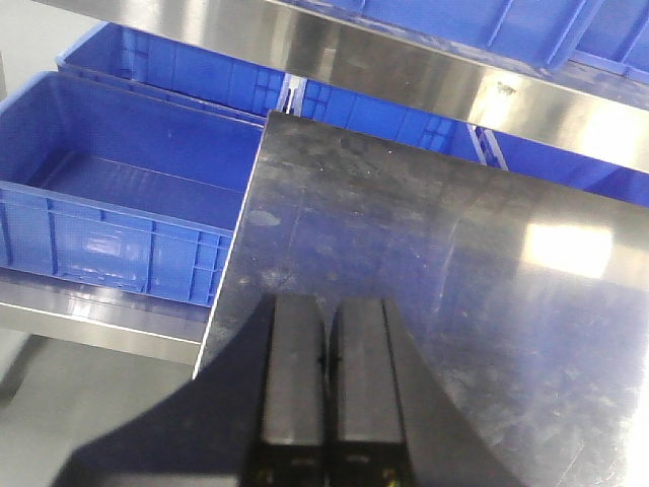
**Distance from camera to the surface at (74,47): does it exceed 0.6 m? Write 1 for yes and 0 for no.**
1

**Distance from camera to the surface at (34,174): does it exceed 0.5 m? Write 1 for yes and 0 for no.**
1

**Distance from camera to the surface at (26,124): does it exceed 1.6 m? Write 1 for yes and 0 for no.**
0

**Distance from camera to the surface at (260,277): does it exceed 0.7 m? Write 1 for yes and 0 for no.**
0

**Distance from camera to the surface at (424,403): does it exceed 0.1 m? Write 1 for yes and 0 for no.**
0

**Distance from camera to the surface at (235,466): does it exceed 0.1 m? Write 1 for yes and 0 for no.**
0

